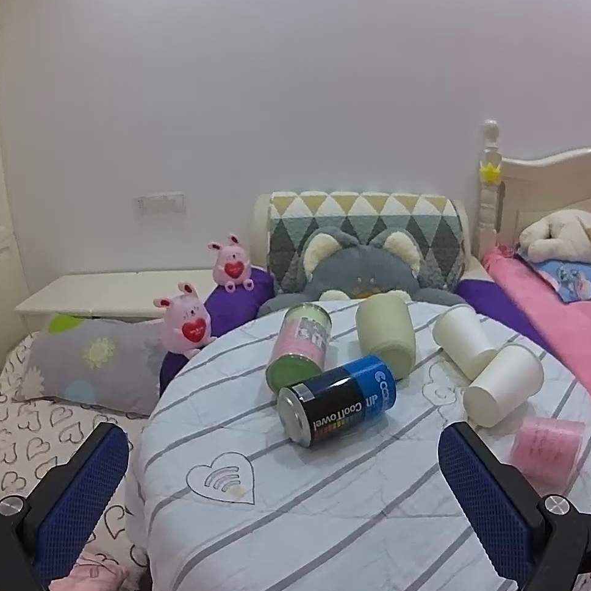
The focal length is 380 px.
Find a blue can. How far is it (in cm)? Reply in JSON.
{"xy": [321, 407], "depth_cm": 33.6}
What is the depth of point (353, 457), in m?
0.338
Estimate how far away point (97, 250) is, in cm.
157.2
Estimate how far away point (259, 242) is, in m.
1.246
